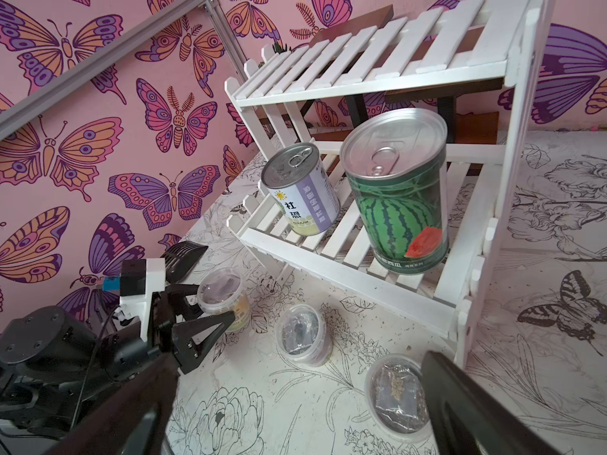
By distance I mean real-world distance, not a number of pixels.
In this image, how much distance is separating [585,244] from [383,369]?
293 millimetres

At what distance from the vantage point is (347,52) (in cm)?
25.1

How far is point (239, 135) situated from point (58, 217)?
1.693 feet

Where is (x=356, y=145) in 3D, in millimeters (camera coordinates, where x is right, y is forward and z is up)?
(42, 205, 61)

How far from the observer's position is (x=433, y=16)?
218 millimetres

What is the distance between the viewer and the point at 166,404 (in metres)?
0.090

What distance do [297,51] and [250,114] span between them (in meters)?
0.096

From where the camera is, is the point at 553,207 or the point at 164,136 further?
the point at 164,136

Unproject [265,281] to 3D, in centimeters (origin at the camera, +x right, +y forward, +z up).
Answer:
(-7.4, 49.6, -9.6)

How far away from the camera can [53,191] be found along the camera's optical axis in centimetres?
55.5

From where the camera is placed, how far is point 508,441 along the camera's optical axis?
60mm

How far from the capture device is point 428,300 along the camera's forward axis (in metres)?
0.218

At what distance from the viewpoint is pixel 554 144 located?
416 millimetres

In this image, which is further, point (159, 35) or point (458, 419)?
point (159, 35)

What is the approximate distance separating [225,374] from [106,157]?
0.550 meters

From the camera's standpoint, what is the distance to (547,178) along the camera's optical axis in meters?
0.389

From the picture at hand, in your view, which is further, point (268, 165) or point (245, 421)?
point (245, 421)

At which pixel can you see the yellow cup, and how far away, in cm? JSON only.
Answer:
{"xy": [218, 286], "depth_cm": 37.4}
